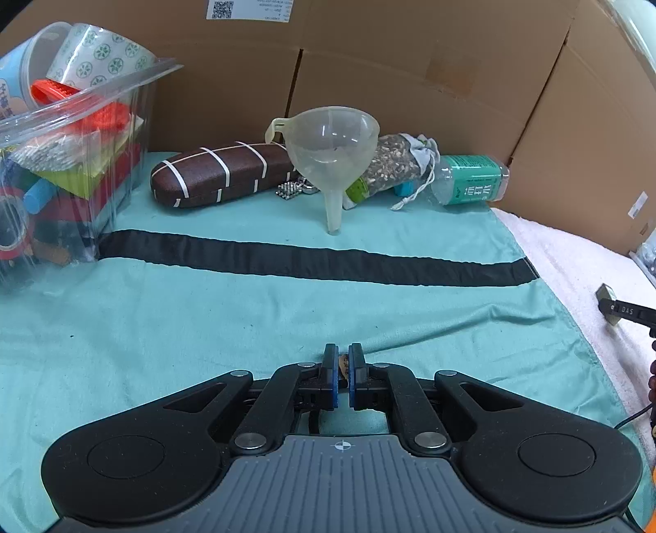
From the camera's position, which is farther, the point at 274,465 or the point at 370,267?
the point at 370,267

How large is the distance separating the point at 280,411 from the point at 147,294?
137 mm

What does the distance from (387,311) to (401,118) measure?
0.241 metres

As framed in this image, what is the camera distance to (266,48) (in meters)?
0.230

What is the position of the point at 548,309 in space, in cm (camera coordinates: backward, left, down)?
(-26.6, -21.7, 3.2)

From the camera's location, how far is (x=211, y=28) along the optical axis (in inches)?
7.77

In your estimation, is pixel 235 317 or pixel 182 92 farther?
pixel 182 92

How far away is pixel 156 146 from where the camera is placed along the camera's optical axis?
0.272 m

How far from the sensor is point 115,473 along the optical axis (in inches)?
1.56

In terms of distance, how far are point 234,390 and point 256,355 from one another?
3.04 inches

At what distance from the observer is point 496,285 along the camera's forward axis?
0.273 m

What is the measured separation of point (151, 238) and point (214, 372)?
0.117 metres

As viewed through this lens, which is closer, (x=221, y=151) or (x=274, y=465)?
(x=274, y=465)

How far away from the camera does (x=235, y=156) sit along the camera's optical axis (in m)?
0.244

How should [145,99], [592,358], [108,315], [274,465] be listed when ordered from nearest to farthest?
[274,465] → [108,315] → [145,99] → [592,358]

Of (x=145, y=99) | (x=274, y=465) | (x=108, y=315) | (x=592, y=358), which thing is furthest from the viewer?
(x=592, y=358)

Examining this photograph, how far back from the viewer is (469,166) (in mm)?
337

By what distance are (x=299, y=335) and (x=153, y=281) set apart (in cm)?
9.9

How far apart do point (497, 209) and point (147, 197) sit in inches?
17.51

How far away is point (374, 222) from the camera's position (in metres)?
0.293

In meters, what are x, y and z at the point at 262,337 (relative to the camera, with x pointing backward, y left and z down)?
(-0.169, 0.044, 0.034)

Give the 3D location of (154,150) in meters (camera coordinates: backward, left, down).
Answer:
(-0.275, 0.206, -0.142)

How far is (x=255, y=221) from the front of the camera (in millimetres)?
243
